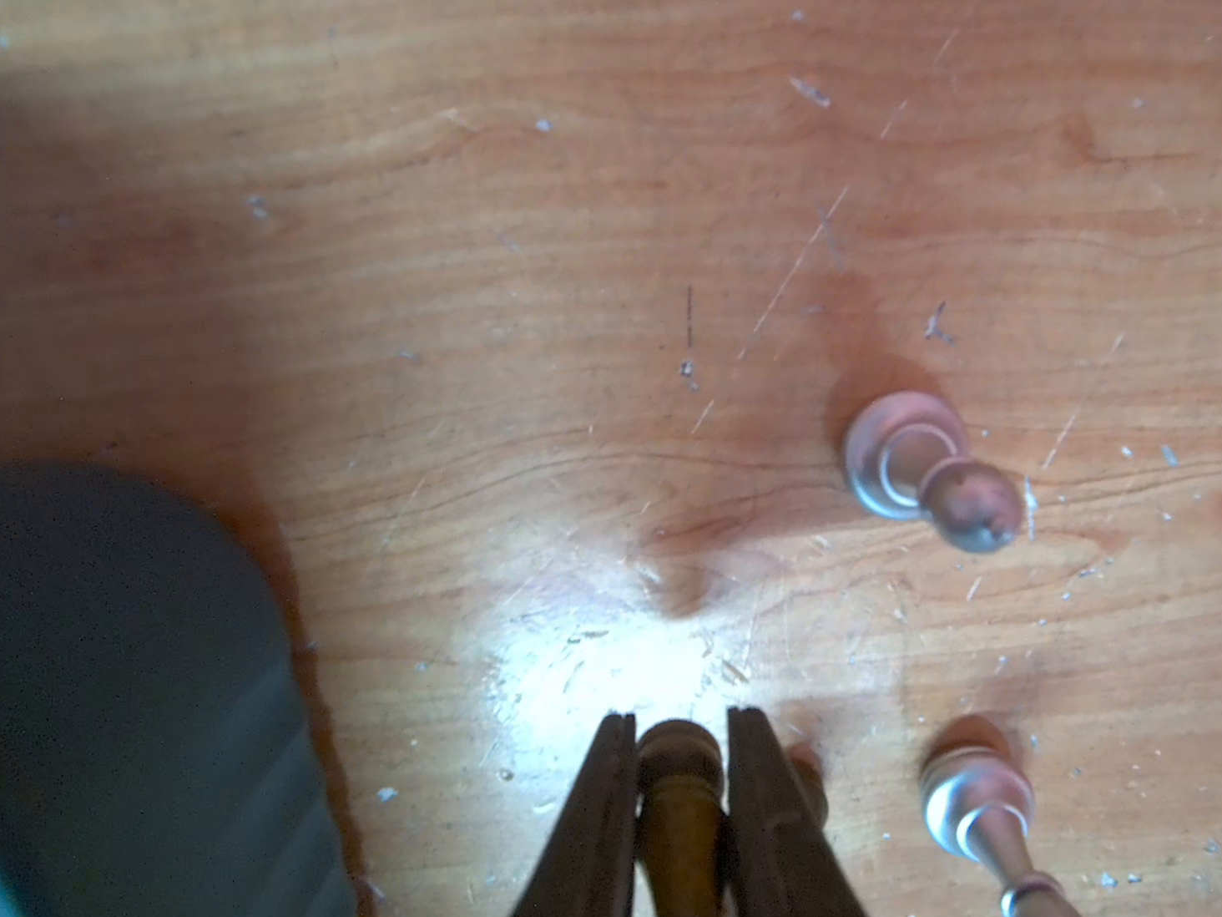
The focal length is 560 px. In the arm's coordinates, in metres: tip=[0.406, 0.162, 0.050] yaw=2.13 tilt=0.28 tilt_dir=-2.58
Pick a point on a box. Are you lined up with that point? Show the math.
Box: at (72, 670)
Going straight down, the gripper lands at: (686, 741)
Error right in the image: about -0.087 m
Error up in the image: about 0.019 m
Image right, in the arm's axes = (cos(yaw), sin(yaw)) = (cos(2.13), sin(2.13)) = (-0.531, 0.848)
Image up, in the arm's axes = (-sin(yaw), cos(yaw)) = (-0.848, -0.531)
Move = error right * image right + error up * image up = -0.087 * (-0.531, 0.848) + 0.019 * (-0.848, -0.531) = (0.030, -0.084) m
New position = tip + move = (0.406, 0.162) + (0.030, -0.084) = (0.436, 0.078) m
Length of the move = sqrt(0.030^2 + (-0.084)^2) = 0.089 m
Lined up (within 0.02 m)? 0.089 >= 0.02, so no
